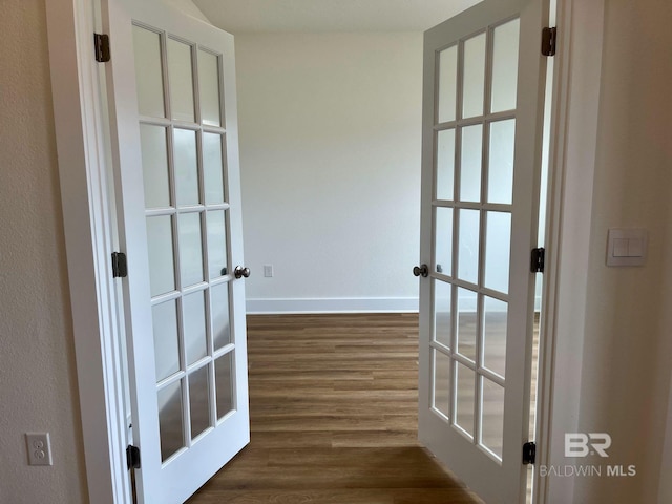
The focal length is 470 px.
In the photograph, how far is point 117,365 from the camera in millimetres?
1616

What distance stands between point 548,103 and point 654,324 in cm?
214

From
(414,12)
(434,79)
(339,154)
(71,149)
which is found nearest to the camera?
(71,149)

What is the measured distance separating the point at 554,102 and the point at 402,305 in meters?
3.34

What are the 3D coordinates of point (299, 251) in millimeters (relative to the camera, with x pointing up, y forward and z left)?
(5, 4613, 358)

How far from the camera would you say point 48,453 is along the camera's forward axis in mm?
1651

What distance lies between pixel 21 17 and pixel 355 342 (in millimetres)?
3046

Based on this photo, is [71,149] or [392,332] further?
[392,332]

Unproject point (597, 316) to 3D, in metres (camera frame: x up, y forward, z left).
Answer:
(-0.22, 1.57, -0.88)

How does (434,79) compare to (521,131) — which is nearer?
(521,131)

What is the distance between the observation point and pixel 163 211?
1.75 metres

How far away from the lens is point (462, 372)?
79.1 inches

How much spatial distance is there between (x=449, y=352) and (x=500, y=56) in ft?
3.97

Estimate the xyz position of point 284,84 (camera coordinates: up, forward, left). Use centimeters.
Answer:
(158, 439, 49)

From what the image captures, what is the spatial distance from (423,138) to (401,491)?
1568mm

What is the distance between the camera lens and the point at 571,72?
143 centimetres

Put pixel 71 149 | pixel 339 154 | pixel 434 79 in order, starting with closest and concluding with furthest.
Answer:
pixel 71 149 → pixel 434 79 → pixel 339 154

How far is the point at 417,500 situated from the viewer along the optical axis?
1972 mm

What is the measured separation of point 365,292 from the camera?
4.67 metres

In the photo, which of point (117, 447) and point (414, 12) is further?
point (414, 12)

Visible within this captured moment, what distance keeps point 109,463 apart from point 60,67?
1318 millimetres

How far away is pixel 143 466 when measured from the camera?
1714 millimetres

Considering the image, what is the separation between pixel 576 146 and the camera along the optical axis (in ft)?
4.79
